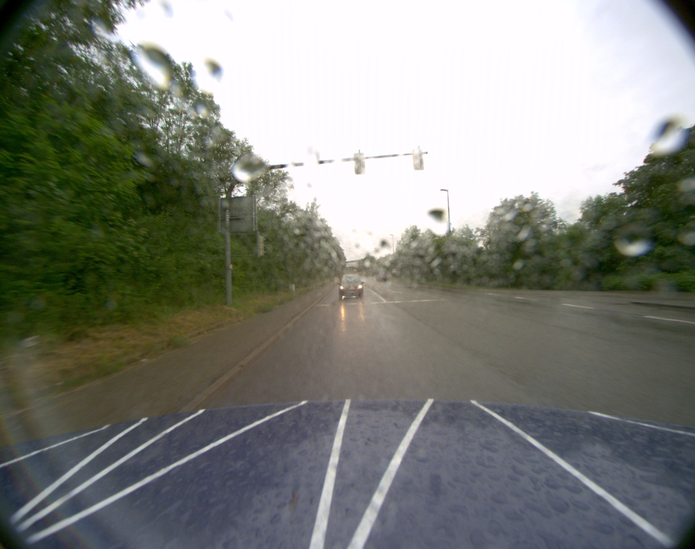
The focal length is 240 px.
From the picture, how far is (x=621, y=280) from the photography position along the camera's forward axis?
20124 millimetres

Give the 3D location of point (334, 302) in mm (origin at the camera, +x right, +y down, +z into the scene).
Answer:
(-876, 1530, 15026)

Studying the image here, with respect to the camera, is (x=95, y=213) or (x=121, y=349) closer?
(x=121, y=349)

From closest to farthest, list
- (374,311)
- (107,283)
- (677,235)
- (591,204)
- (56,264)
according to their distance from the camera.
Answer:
(56,264)
(107,283)
(374,311)
(677,235)
(591,204)

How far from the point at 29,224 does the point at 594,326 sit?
493 inches

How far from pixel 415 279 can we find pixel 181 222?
1393 inches

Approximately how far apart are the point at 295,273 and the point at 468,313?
16.1m

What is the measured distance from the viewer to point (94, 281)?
17.2 ft

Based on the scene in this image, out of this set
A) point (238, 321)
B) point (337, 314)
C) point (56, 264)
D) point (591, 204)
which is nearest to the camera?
point (56, 264)

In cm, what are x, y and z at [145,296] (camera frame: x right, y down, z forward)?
(-521, 50, 624)

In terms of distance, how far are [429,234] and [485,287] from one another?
1652 cm

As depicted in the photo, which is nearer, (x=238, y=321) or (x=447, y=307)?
(x=238, y=321)

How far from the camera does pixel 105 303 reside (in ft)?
16.9

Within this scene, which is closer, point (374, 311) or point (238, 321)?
point (238, 321)

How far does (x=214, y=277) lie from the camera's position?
1024cm

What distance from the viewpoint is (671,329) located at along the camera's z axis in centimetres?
649

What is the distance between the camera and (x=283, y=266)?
63.2 feet

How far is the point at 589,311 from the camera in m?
9.27

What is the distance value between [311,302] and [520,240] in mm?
22867

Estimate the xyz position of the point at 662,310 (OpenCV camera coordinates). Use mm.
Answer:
(11155, 1192, 8671)

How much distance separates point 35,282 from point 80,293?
1130 mm

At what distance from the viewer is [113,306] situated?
5406 mm

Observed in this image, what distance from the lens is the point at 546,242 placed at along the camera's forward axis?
79.5ft
